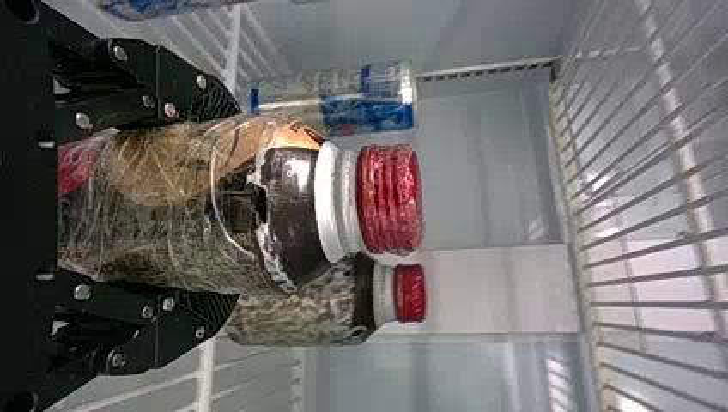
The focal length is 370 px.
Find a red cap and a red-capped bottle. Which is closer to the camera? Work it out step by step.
Red cap: at (387, 167), depth ~ 12.0 cm
Red-capped bottle: at (368, 294), depth ~ 22.5 cm
Depths: 12.0 < 22.5
Answer: red cap
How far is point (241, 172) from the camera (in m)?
0.119
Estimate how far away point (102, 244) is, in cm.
12.9
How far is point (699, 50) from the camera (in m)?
0.188
